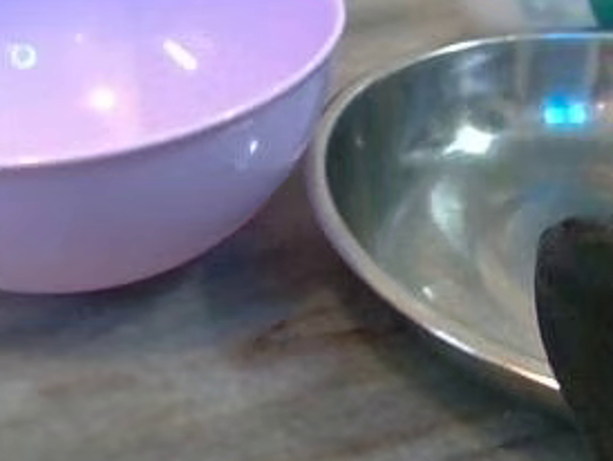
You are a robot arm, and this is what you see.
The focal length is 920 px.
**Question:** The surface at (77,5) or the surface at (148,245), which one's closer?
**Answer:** the surface at (148,245)

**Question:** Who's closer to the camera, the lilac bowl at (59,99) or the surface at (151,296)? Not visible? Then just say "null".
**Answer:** the surface at (151,296)

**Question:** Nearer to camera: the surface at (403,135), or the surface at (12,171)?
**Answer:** the surface at (12,171)

